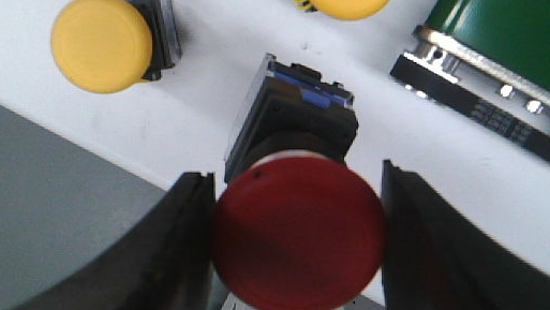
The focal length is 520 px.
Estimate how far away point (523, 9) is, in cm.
21.0
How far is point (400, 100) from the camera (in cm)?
28.7
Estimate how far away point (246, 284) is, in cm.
11.4
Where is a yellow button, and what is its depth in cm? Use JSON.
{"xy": [100, 32], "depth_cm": 20.3}
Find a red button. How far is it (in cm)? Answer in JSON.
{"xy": [298, 241], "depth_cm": 11.2}
